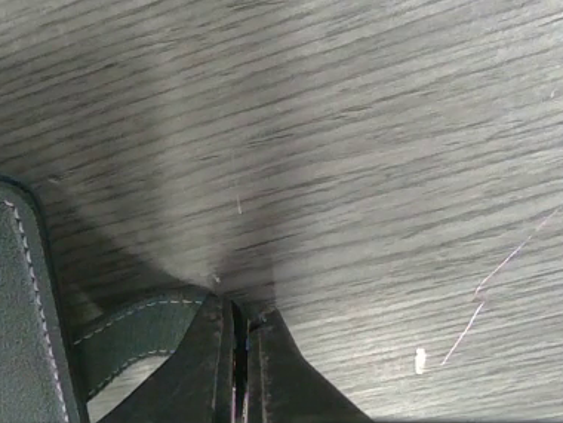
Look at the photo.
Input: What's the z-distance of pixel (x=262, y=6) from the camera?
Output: Roughly 11.3 centimetres.
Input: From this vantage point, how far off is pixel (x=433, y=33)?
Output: 11.6 centimetres or so.
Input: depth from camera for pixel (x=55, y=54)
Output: 11.8 centimetres from the camera.
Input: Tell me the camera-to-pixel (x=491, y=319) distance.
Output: 14.9 centimetres, roughly.
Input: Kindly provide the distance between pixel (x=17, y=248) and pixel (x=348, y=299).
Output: Close to 7.5 centimetres.
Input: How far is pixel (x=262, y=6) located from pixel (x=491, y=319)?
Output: Around 8.7 centimetres.
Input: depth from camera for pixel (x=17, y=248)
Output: That's 10.1 centimetres.
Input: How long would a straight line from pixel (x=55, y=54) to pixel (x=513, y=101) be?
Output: Best guess: 8.5 centimetres.
